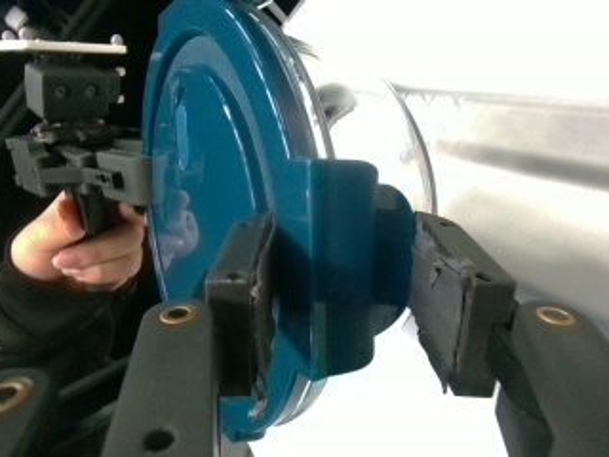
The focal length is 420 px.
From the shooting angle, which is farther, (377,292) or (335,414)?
(335,414)

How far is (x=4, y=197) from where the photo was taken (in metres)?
1.015

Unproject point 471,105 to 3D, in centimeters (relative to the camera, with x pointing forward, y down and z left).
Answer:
(40.9, -12.1, -16.4)

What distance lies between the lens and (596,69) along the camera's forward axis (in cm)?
33.7

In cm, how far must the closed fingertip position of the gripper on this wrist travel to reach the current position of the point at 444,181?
29.7

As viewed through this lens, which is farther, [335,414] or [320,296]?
[335,414]

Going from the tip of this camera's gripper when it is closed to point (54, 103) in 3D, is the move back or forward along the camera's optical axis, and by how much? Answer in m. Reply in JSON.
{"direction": "forward", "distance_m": 0.133}

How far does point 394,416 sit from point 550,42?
360 mm

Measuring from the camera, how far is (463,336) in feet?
0.245

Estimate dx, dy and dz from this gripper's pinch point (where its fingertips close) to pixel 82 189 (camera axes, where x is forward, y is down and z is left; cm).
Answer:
(10.4, -2.7, 12.5)

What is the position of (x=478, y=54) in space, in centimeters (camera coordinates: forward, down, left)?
(44.9, -18.9, -18.9)

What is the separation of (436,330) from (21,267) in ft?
1.010

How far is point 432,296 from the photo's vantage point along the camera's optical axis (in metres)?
0.088

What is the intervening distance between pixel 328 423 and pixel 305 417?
26 mm

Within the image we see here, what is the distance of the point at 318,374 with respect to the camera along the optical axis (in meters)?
0.095

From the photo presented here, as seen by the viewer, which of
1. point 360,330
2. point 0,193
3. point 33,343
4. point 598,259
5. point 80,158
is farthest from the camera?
point 0,193

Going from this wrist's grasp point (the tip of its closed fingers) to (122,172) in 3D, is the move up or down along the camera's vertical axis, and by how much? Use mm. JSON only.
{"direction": "up", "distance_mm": 34}

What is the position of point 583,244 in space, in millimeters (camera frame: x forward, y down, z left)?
(267, 10, -180)

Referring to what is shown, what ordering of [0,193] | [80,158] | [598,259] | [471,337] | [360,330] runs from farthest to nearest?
[0,193]
[598,259]
[80,158]
[360,330]
[471,337]

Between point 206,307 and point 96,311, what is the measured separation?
30.5 cm

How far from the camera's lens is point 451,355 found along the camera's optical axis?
0.077m

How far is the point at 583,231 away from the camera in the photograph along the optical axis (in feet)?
0.889

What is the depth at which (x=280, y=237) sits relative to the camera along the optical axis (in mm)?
102

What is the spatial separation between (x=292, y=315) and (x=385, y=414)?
0.253 m

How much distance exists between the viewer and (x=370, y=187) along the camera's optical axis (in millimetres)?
94

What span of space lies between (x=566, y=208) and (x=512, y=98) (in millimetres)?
138
